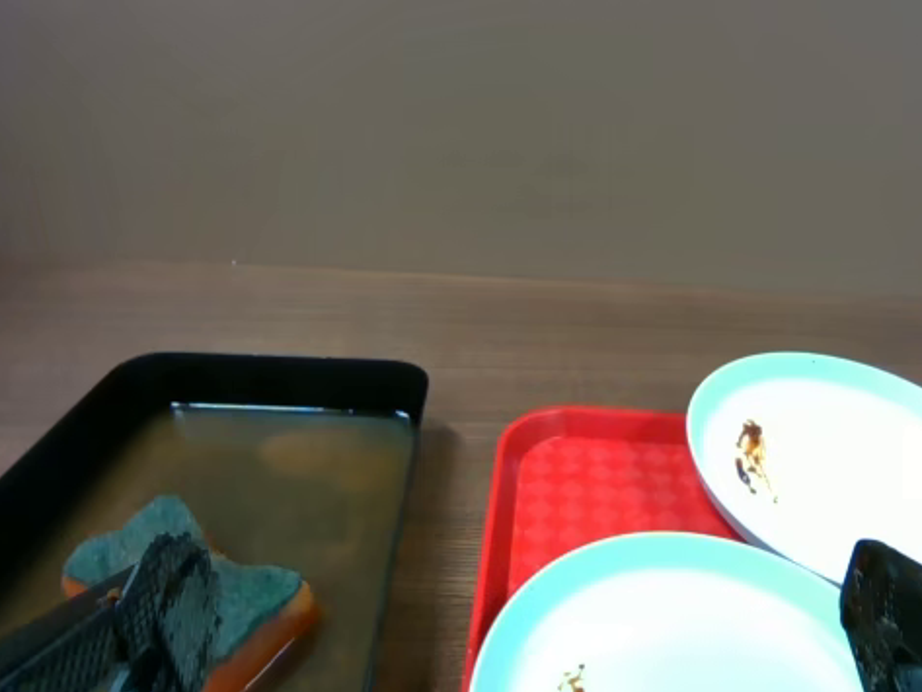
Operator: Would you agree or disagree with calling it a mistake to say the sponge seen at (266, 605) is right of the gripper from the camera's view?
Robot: Agree.
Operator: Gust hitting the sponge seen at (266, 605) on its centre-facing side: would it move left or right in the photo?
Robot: Left.
